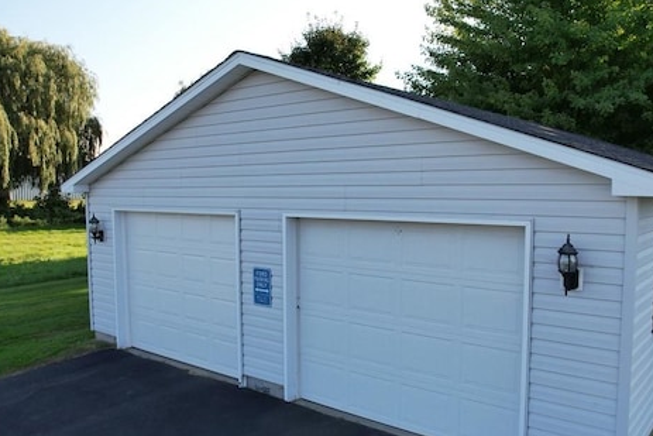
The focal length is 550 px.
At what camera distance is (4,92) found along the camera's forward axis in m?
25.3

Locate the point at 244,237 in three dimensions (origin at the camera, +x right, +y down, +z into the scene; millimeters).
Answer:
(-1007, 248, 6782)

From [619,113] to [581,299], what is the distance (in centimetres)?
1309

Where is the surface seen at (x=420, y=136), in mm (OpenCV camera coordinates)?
(897, -771, 5175)

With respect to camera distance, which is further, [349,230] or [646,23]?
[646,23]

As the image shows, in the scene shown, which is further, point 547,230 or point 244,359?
point 244,359

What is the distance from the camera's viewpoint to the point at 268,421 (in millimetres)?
5821

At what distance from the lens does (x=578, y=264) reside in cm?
425

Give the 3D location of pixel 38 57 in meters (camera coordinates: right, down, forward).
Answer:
(-13.42, -7.48, 26.35)

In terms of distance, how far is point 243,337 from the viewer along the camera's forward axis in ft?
22.4

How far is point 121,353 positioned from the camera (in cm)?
840

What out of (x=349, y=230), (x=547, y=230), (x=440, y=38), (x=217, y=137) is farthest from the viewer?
(x=440, y=38)

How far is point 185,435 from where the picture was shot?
18.1ft

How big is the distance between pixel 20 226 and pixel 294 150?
25879mm

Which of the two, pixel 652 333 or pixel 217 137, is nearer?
pixel 652 333

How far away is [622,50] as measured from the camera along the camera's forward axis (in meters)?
15.7

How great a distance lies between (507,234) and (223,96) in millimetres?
4011

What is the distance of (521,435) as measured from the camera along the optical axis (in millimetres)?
4572

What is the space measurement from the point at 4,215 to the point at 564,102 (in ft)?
84.4

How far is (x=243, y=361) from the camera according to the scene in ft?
22.4

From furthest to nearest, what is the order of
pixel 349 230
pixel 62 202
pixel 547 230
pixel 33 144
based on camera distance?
pixel 62 202, pixel 33 144, pixel 349 230, pixel 547 230

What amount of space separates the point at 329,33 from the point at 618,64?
11311 millimetres

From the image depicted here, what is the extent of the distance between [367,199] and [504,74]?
45.0 feet
